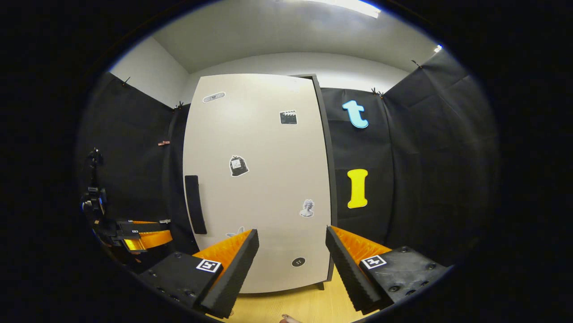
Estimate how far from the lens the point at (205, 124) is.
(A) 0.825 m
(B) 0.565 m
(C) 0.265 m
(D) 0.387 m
C
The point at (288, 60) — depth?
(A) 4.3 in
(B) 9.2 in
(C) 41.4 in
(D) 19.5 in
C
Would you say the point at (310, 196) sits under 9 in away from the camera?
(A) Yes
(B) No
B
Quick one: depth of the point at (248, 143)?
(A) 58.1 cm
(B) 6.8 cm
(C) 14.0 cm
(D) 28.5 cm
D
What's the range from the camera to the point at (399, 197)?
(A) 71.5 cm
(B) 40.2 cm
A
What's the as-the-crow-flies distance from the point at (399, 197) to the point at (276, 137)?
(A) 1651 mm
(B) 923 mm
B
